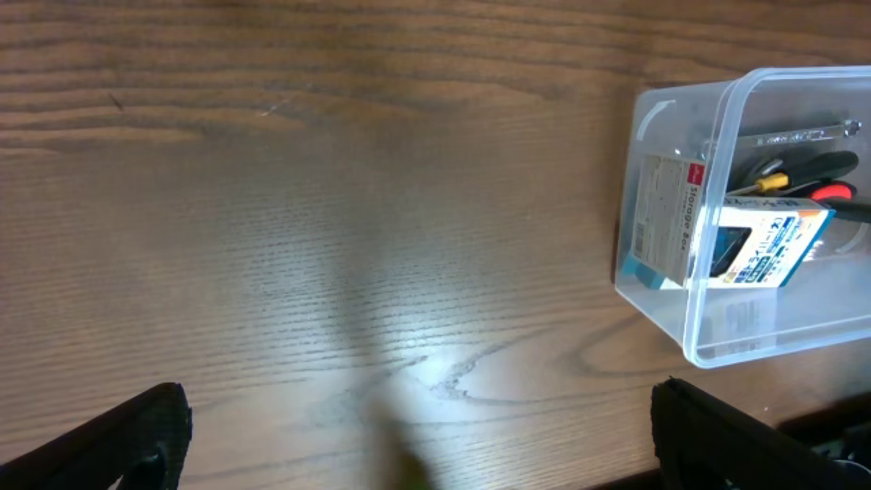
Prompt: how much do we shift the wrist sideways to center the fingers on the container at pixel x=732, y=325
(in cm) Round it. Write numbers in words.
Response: right twenty-two centimetres

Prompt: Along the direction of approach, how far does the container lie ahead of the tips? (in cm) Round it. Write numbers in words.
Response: twenty centimetres

